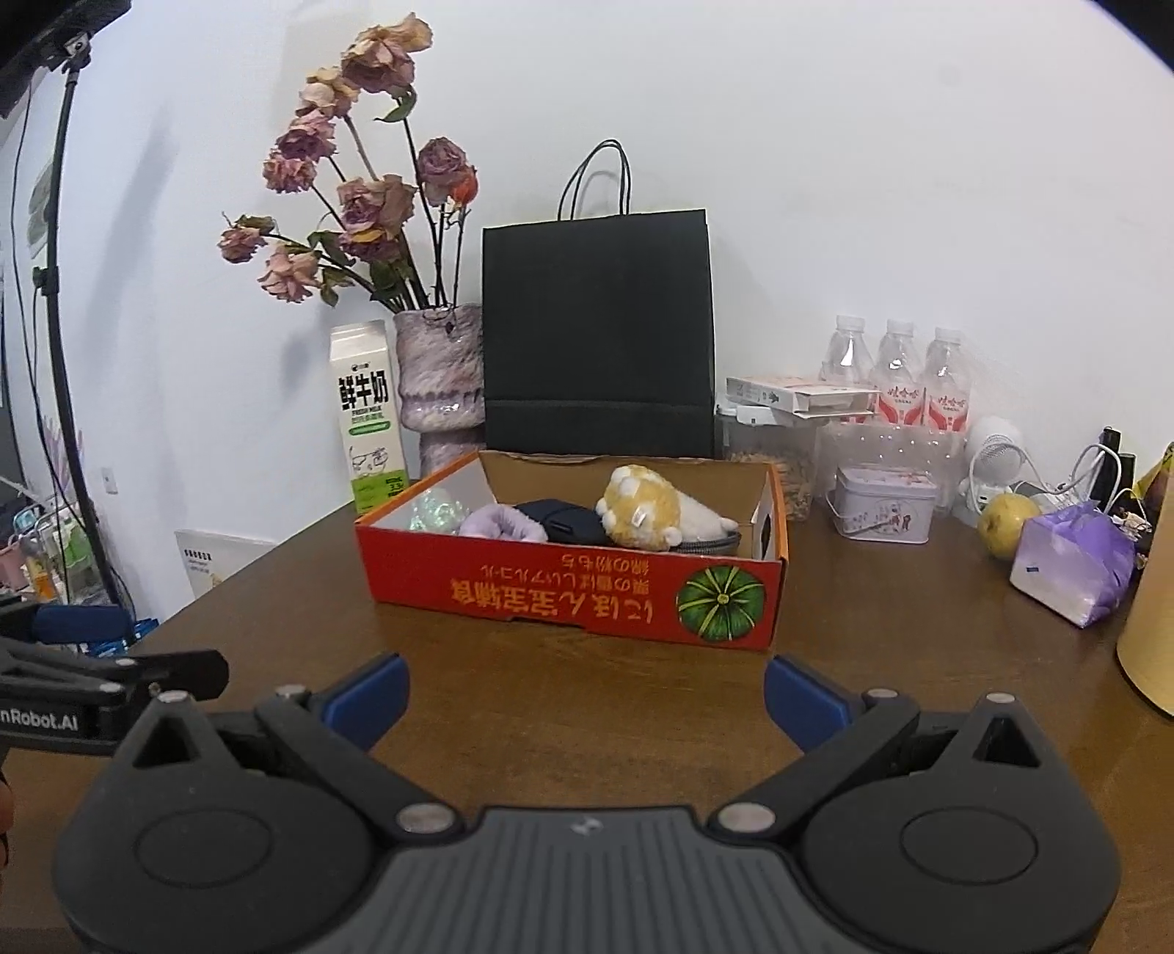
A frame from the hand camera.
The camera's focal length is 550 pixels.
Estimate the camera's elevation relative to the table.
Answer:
22.1 cm
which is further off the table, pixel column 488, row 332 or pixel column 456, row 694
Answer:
pixel column 488, row 332
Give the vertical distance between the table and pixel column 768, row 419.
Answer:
11.4 cm
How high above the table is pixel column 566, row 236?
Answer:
30.6 cm
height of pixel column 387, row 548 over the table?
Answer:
5.6 cm
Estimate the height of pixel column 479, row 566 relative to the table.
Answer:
4.9 cm
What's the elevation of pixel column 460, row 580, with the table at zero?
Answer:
3.5 cm
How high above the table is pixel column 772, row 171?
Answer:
39.8 cm
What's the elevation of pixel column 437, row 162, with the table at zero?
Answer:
39.3 cm
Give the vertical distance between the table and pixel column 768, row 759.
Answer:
0.0 cm
